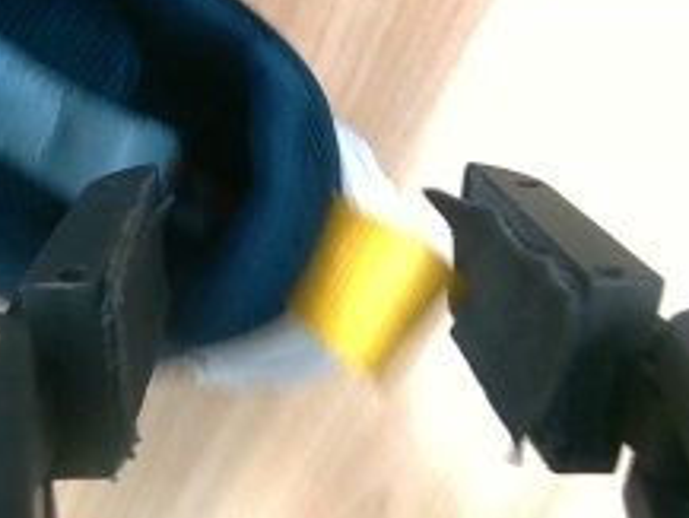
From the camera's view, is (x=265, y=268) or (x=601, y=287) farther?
(x=265, y=268)

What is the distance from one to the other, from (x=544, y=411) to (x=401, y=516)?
122mm

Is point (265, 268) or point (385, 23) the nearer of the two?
point (265, 268)

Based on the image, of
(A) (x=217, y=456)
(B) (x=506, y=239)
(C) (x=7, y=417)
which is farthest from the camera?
(A) (x=217, y=456)

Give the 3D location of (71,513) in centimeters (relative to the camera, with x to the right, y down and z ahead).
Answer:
(-7.8, 7.2, 19.1)

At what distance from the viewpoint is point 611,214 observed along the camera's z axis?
0.670 feet

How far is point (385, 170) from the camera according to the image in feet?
0.658

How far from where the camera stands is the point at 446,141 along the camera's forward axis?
0.202 meters

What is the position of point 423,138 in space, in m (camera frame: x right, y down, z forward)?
(0.022, -0.035, 0.202)

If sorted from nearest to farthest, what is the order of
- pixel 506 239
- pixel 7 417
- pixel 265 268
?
pixel 7 417
pixel 506 239
pixel 265 268

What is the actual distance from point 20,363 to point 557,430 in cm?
6.3

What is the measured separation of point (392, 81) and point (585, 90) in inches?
2.18

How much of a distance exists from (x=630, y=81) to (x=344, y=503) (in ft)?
0.477

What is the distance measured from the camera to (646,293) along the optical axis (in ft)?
0.263

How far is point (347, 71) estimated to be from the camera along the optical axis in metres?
0.201

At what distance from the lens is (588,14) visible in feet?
0.677

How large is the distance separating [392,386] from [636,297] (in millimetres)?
123

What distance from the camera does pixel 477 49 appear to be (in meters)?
0.204

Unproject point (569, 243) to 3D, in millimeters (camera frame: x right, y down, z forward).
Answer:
(27, -2, 88)

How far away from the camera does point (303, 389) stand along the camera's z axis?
19.6 cm

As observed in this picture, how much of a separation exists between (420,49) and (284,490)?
13.2 centimetres

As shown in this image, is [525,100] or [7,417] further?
[525,100]

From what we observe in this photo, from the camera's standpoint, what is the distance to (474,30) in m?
0.204
